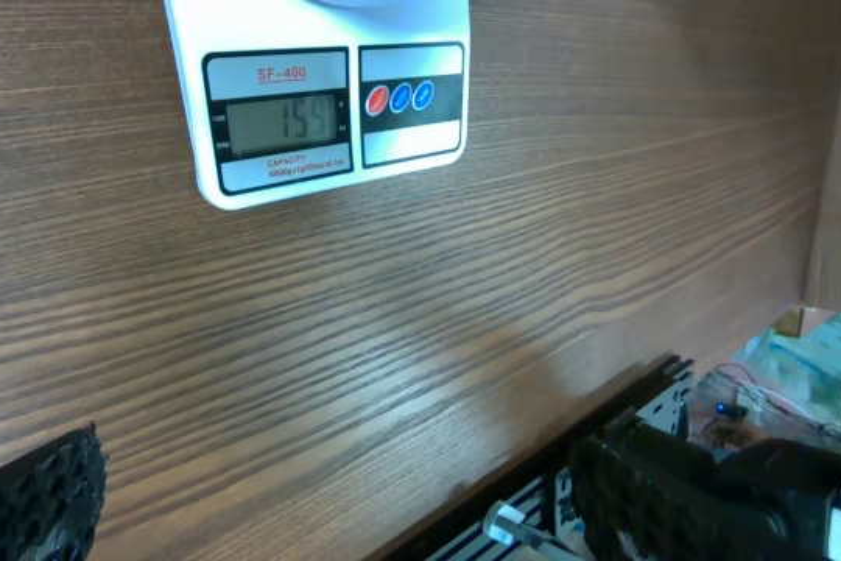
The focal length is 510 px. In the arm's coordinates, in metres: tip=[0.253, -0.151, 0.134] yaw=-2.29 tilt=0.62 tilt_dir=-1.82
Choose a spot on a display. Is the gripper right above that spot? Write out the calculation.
Display: pixel (274, 125)
Going straight down, the gripper lands at: (162, 301)
Gap right in the image ≈ 0.046 m
Gap up in the image ≈ 0.075 m
Image right, in the arm's axes = (cos(yaw), sin(yaw)) = (cos(-2.29), sin(-2.29)) = (-0.659, -0.752)
Image up, in the arm's axes = (-sin(yaw), cos(yaw)) = (0.752, -0.659)
Move = gap right × image right + gap up × image up = 0.046 × (-0.659, -0.752) + 0.075 × (0.752, -0.659) = (0.026, -0.084) m
Goal = tip + move = (0.253, -0.151) + (0.026, -0.084) = (0.279, -0.235) m
Distance to move = √(0.026² + (-0.084)²) = 0.088 m
Lined up (within 0.02 m)? 0.088 ≥ 0.02, so no
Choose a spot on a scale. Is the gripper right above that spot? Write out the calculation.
Scale: pixel (326, 83)
Going straight down, the gripper lands at: (162, 301)
Gap right in the image ≈ 0.069 m
Gap up in the image ≈ 0.094 m
Image right, in the arm's axes = (cos(yaw), sin(yaw)) = (cos(-2.29), sin(-2.29)) = (-0.659, -0.752)
Image up, in the arm's axes = (-sin(yaw), cos(yaw)) = (0.752, -0.659)
Move = gap right × image right + gap up × image up = 0.069 × (-0.659, -0.752) + 0.094 × (0.752, -0.659) = (0.025, -0.114) m
Goal = tip + move = (0.253, -0.151) + (0.025, -0.114) = (0.278, -0.265) m
Distance to move = √(0.025² + (-0.114)²) = 0.117 m
Lined up (within 0.02 m)? 0.117 ≥ 0.02, so no
